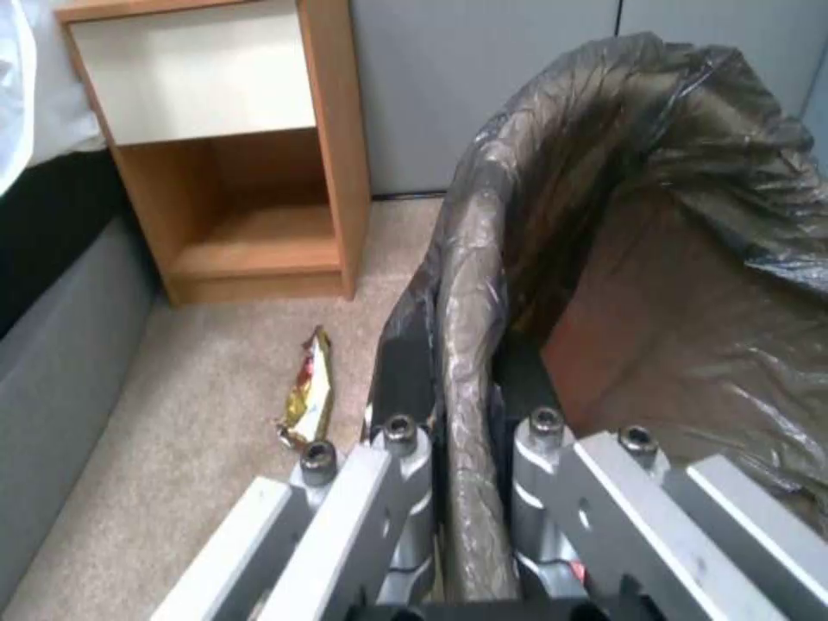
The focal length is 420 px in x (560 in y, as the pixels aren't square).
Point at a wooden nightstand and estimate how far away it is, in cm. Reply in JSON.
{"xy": [225, 100], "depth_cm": 67.1}
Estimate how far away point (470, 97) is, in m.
0.997
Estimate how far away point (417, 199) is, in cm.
114.3
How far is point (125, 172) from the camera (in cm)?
75.8
